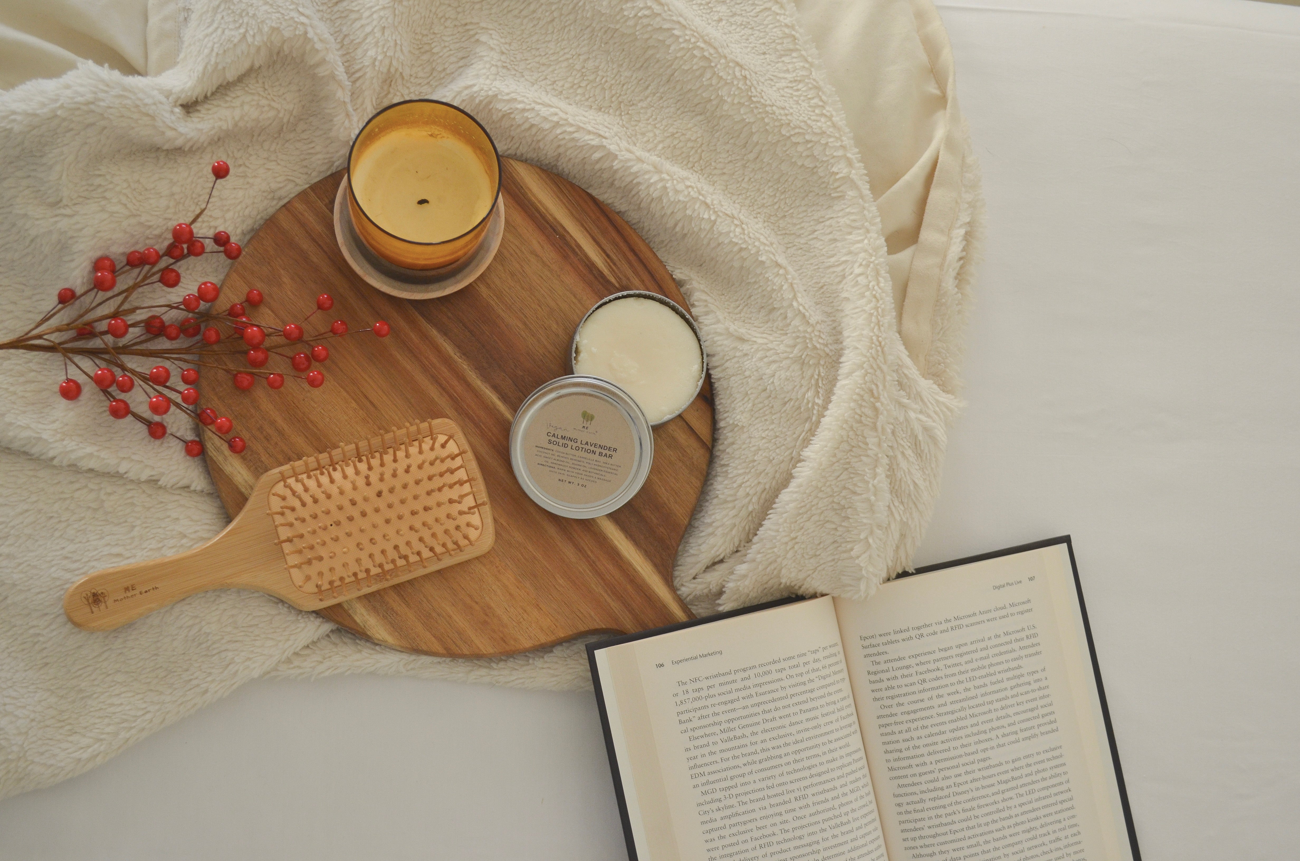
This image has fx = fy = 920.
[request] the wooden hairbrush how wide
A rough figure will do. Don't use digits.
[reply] three inches
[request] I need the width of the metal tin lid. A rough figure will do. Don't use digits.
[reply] three inches
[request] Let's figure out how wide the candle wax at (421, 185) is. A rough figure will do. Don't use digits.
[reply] three inches
